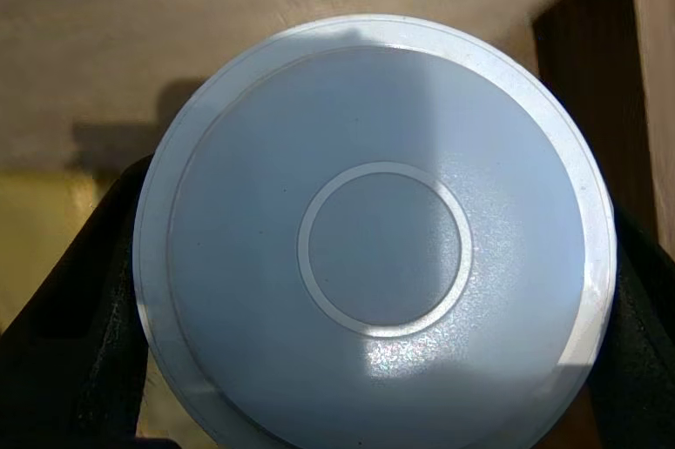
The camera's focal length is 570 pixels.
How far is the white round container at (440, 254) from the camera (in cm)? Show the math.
Physical size ≈ 6.6 cm
Endpoints: (132, 254), (615, 254)
Size in pixels = 615 - 132 = 483 px
Distance from the camera = focal length · physical size / size in pixels = 570 · 6.6 / 483 = 7.8 cm
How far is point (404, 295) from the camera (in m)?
0.074
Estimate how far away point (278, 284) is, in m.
0.074
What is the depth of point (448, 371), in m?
0.073
